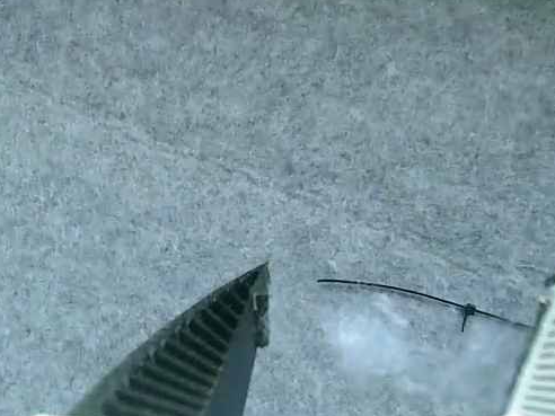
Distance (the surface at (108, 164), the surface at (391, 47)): 17.6 centimeters
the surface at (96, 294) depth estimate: 29.8 centimeters
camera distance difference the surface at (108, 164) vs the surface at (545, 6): 5.0 centimeters
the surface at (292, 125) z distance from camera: 28.1 centimeters
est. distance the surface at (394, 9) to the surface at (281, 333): 18.4 centimeters
